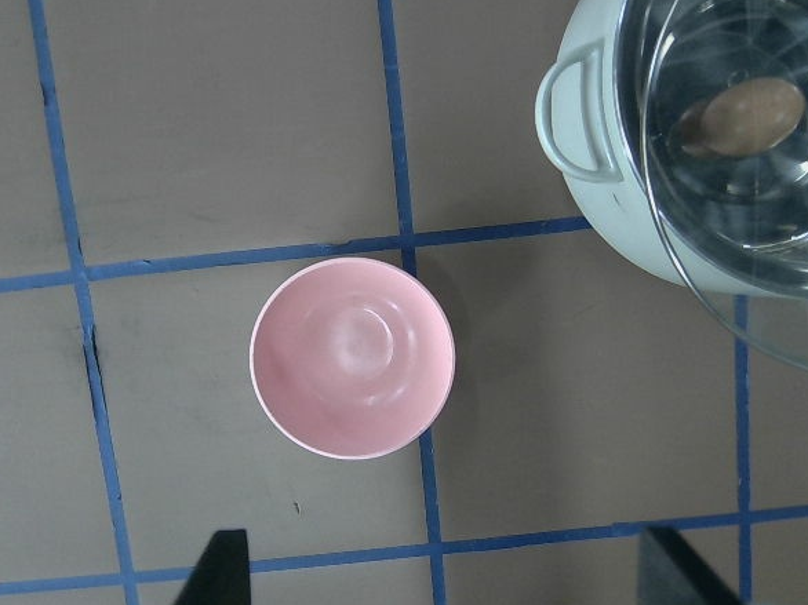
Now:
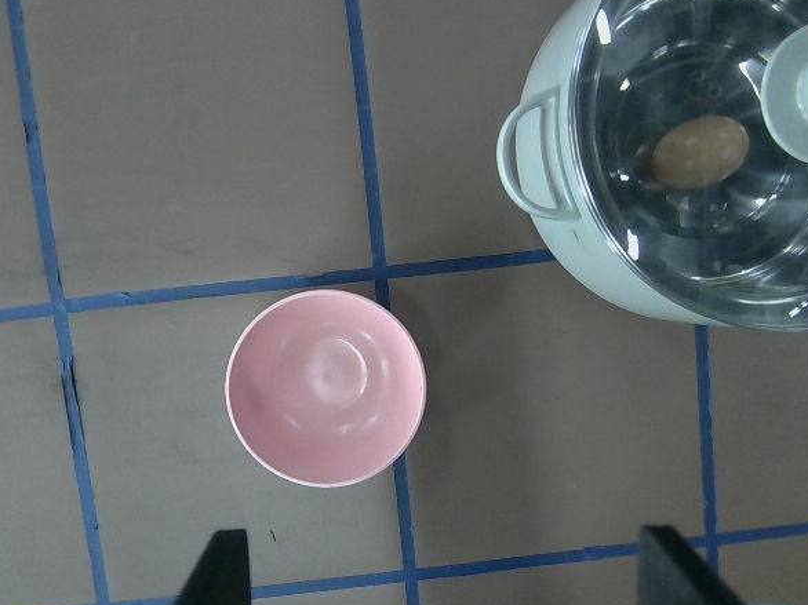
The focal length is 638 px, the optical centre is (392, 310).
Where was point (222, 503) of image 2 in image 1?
[245, 474]
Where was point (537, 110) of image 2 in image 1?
[577, 66]
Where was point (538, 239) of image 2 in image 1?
[572, 205]
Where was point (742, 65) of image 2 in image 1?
[795, 20]
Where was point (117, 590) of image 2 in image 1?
[141, 560]
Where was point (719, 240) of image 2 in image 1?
[765, 206]
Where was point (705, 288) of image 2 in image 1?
[748, 256]
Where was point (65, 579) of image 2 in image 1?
[89, 548]
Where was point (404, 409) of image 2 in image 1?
[432, 382]
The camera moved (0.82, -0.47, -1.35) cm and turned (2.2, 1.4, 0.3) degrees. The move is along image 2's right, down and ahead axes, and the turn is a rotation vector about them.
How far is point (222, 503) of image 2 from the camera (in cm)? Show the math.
Match in image 1: (245, 474)
Lens distortion: small
With the camera's turn undone = (245, 474) rotated by (-2.2, -1.4, -0.3) degrees = (228, 502)
Disparity in x = 228 - 222 = 6 px, too small to triangulate
Estimated depth: about 48.8 cm
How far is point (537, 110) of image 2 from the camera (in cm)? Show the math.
Match in image 1: (577, 66)
Lens distortion: small
With the camera's turn undone = (577, 66) rotated by (-2.2, -1.4, -0.3) degrees = (557, 94)
Disparity in x = 557 - 537 = 20 px
Pixels from centre = 557 - 392 = 165 px
Depth = (focal length * move right - pixels from centre * move ahead) / disparity = (638 * 0.82 - 165 * (-1.35)) / 20 = (523.16 - (-222.75)) / 20 = 745.91 / 20 = 37.3 cm
